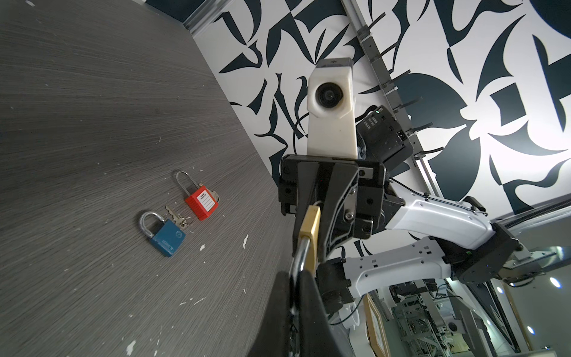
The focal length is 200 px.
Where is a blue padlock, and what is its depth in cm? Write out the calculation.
Pixel: (167, 239)
Edge pixels: (142, 215), (178, 247)
Size in the image = √((178 − 142)² + (247 − 215)²) = 48 px
Physical size ≈ 6.3 cm
Distance from the camera = focal length × physical size ÷ size in the image = 200 × 6.3 ÷ 48 = 26.2 cm
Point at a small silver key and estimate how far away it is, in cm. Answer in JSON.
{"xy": [179, 220], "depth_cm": 31.7}
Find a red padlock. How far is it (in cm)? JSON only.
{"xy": [201, 201], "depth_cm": 34.7}
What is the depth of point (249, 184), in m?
0.545
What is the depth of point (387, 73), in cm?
57.4
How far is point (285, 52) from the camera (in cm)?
63.9
